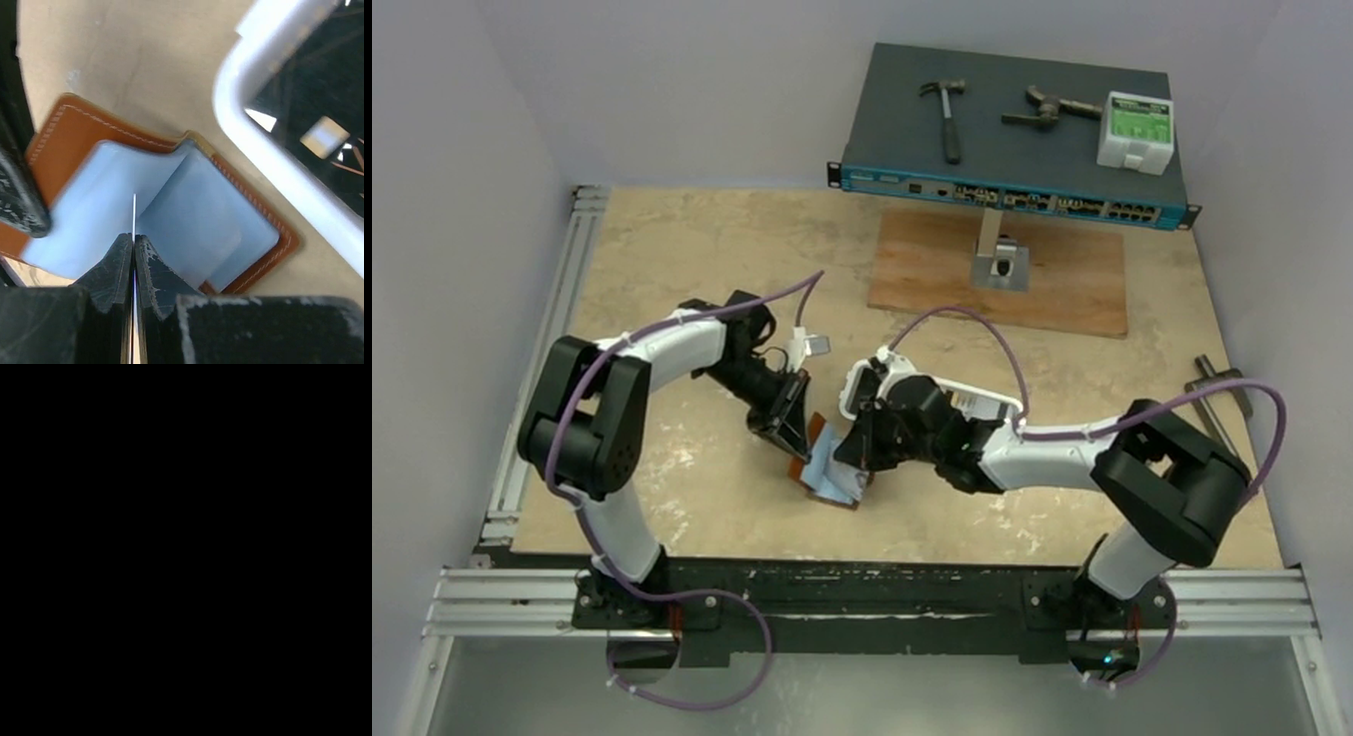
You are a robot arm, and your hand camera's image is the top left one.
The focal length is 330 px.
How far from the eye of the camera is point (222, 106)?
12.5 cm

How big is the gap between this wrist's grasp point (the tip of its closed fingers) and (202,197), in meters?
0.04

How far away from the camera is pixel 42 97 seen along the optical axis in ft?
0.80

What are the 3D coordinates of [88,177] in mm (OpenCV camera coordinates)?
(-40, -2, 137)

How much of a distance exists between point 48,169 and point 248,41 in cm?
9.1

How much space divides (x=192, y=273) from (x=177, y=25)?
0.435 ft

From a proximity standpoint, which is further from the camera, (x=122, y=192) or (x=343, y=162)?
(x=122, y=192)

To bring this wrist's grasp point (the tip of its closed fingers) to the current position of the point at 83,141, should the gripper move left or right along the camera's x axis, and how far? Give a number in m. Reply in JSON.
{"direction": "left", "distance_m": 0.018}

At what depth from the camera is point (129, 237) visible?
133 millimetres

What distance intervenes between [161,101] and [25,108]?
79 mm

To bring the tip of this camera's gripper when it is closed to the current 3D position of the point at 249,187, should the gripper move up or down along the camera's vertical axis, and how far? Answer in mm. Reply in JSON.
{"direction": "up", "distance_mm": 25}

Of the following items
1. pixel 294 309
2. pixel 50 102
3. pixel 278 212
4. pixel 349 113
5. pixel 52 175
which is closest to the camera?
pixel 294 309

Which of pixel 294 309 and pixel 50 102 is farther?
pixel 50 102

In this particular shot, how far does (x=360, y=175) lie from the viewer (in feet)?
0.36

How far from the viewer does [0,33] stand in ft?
0.36

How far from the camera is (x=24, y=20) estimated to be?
25.1 centimetres

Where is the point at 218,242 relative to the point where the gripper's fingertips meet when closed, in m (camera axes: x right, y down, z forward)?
(0.039, 0.002, 0.022)

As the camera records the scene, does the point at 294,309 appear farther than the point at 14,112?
No

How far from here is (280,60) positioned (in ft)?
0.39

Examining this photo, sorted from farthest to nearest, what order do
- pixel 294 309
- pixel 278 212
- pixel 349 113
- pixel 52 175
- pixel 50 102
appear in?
1. pixel 50 102
2. pixel 278 212
3. pixel 52 175
4. pixel 349 113
5. pixel 294 309

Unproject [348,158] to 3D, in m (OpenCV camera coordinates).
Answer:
(0.051, -0.007, 0.110)

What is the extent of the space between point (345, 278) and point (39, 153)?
137mm

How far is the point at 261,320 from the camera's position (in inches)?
1.29

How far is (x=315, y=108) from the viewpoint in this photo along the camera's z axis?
11.3cm

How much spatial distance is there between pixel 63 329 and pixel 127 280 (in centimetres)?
6.0

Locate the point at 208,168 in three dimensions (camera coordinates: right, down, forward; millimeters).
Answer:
(13, -7, 170)

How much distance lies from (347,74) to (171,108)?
0.10 m
